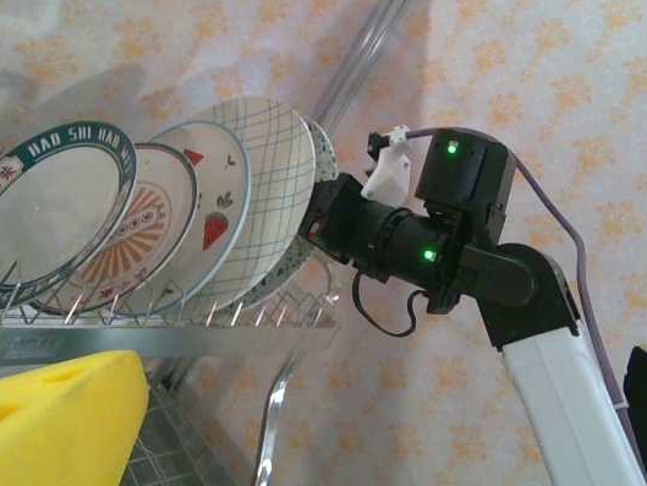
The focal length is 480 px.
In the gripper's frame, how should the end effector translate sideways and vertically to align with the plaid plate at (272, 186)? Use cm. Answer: In gripper coordinates, pointing the fingers straight at the plaid plate at (272, 186) calls for a shift of 11 cm to the left and 13 cm down.
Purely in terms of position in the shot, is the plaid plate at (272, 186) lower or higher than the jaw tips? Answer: In the shot, the plaid plate at (272, 186) appears higher than the jaw tips.
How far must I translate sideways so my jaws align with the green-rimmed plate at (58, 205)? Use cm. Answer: The horizontal offset in the image from the tool tip to the green-rimmed plate at (58, 205) is 28 cm to the left.
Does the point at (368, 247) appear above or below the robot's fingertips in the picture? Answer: In the picture, the point at (368, 247) is above the robot's fingertips.
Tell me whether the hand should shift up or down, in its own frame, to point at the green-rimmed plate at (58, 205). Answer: For pointing at the green-rimmed plate at (58, 205), the required vertical shift in gripper coordinates is down.
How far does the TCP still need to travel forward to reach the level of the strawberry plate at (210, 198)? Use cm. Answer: For the fingertips to be even with the strawberry plate at (210, 198), the arm must advance 34 cm.
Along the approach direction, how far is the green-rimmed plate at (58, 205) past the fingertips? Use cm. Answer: The forward offset of the green-rimmed plate at (58, 205) from the gripper's fingertips along the gripper's pointing direction is 28 cm.
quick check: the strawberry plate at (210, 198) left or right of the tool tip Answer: To reach the strawberry plate at (210, 198), the hand has to go left.
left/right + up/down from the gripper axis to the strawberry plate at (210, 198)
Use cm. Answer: The in-plane displacement from the gripper axis to the strawberry plate at (210, 198) amounts to 17 cm to the left and 13 cm down.
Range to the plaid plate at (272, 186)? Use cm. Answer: From the lens, the plaid plate at (272, 186) is about 48 cm away.
